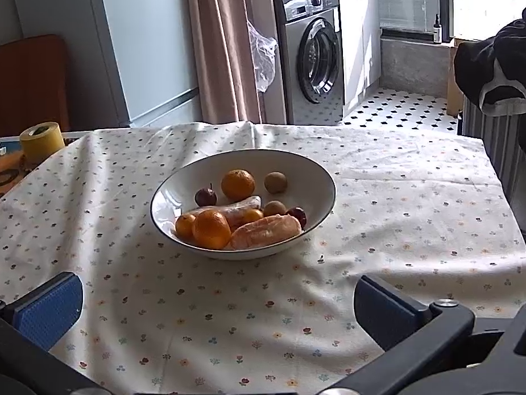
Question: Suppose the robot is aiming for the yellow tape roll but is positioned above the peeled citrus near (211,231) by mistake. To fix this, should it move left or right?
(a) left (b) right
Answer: (a) left

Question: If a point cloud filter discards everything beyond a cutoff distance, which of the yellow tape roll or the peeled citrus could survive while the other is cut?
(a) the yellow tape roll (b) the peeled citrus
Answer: (b) the peeled citrus

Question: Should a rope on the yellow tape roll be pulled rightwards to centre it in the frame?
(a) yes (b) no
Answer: (a) yes

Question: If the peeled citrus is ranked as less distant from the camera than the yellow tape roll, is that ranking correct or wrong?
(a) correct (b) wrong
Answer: (a) correct

